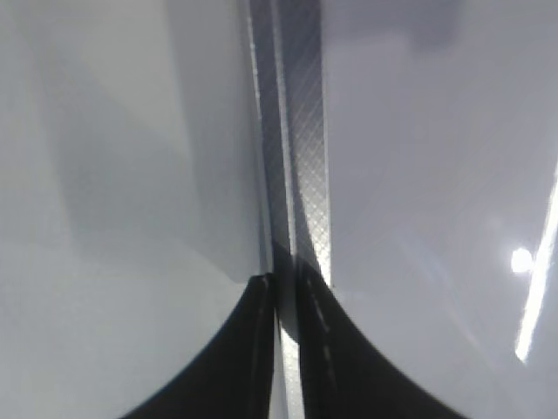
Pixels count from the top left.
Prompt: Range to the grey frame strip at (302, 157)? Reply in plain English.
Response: It's 10.3 centimetres away.

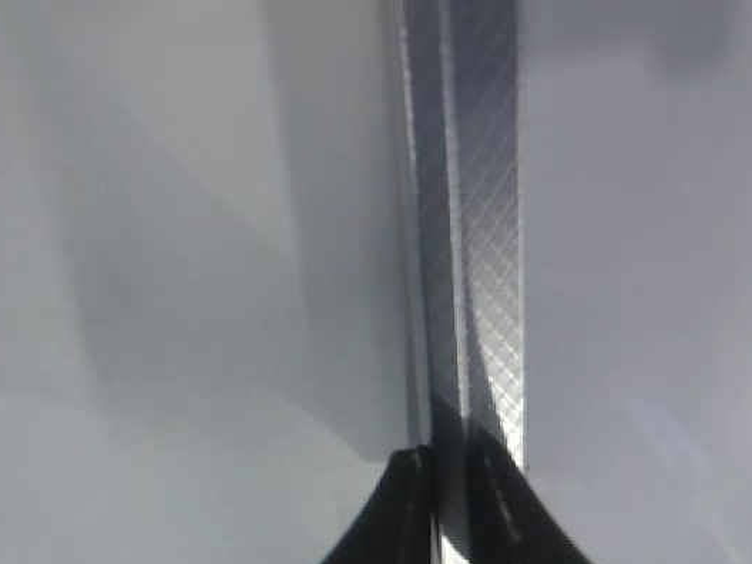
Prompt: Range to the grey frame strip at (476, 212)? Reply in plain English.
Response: It's 10.9 centimetres away.

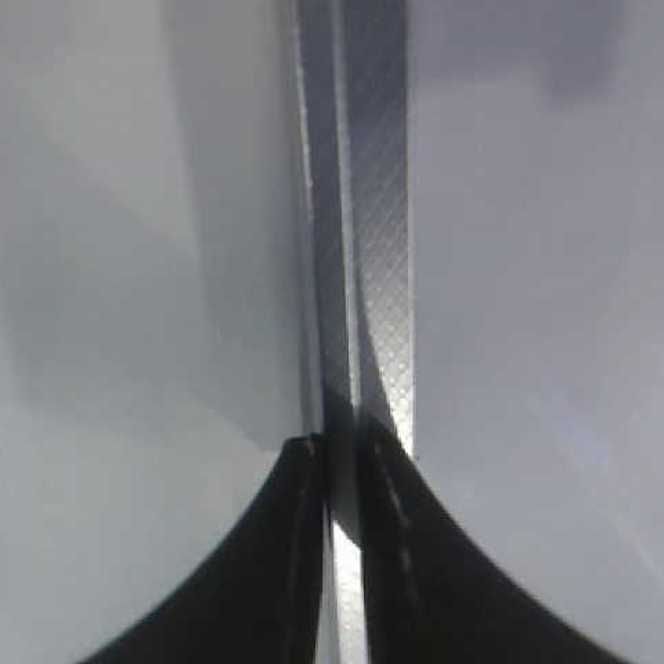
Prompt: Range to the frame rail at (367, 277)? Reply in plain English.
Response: It's 10.7 centimetres away.

